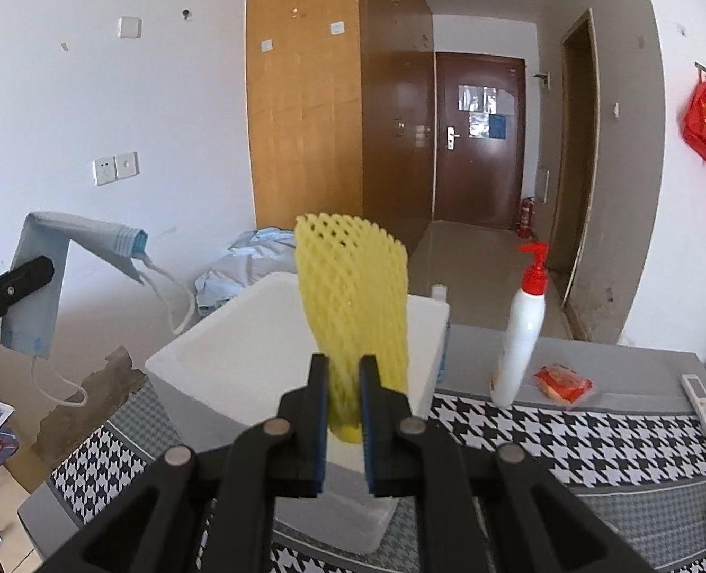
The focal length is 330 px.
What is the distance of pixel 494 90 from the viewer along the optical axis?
112.36 inches

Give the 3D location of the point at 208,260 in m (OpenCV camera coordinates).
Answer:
(-0.643, -0.116, 1.343)

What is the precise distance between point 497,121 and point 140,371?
3.81 metres

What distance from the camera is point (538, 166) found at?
9.718 feet

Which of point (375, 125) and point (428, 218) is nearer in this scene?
point (375, 125)

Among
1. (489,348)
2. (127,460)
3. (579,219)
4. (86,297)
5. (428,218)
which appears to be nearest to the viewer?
(127,460)

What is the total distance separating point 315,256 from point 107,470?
14.35 inches

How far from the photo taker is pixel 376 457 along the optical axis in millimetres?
68

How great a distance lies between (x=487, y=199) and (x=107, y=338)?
12.153 ft

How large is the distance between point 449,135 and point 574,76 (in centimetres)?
173.3

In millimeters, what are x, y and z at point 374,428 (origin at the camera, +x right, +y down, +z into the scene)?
(6, 36, 77)

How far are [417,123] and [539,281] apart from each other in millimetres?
2448

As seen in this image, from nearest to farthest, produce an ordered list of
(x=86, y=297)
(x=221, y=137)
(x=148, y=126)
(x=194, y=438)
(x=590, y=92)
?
1. (x=194, y=438)
2. (x=86, y=297)
3. (x=148, y=126)
4. (x=221, y=137)
5. (x=590, y=92)

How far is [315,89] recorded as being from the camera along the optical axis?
1.22 metres

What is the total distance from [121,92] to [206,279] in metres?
0.82

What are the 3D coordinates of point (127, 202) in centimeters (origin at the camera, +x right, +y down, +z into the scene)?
(-77.7, -28.8, 89.6)

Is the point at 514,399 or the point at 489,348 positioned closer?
the point at 514,399

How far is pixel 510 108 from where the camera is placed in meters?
2.88

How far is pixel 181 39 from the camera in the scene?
0.86m

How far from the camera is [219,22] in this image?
993mm

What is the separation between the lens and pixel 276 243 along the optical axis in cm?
149.3

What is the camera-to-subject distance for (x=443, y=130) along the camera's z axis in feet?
10.77
